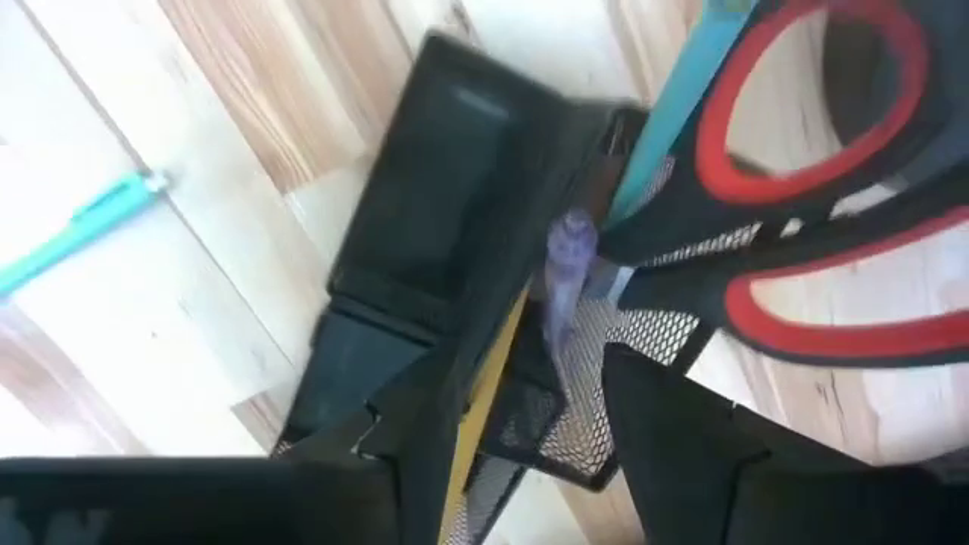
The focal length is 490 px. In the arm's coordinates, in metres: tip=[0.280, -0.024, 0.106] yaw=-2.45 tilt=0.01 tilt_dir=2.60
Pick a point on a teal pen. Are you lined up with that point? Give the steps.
Teal pen: pixel (665, 112)
Spot straight below the gripper: (508, 218)
Offset right in the image ≈ 0.026 m
Offset up in the image ≈ 0.052 m
Image right, in the arm's axes = (cos(yaw), sin(yaw)) = (cos(-2.45), sin(-2.45)) = (-0.770, -0.638)
Image up, in the arm's axes = (-sin(yaw), cos(yaw)) = (0.638, -0.770)
Move = offset right × image right + offset up × image up = 0.026 × (-0.770, -0.638) + 0.052 × (0.638, -0.770) = (0.013, -0.057) m
New position = tip + move = (0.280, -0.024) + (0.013, -0.057) = (0.293, -0.081) m
Distance to move = √(0.013² + (-0.057)²) = 0.058 m
Lined up (within 0.02 m)? 0.058 ≥ 0.02, so no
